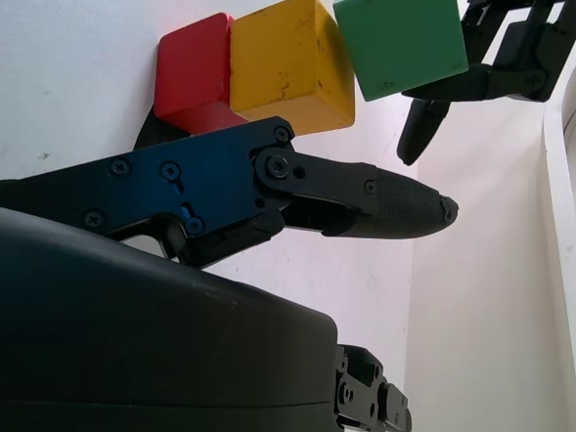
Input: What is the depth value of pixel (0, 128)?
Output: Looks like 5.9 inches.
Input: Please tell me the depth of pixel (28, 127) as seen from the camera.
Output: Maybe 6.2 inches.
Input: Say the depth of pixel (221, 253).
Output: Close to 3.5 inches.
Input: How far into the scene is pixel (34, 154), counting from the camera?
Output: It's 6.2 inches away.
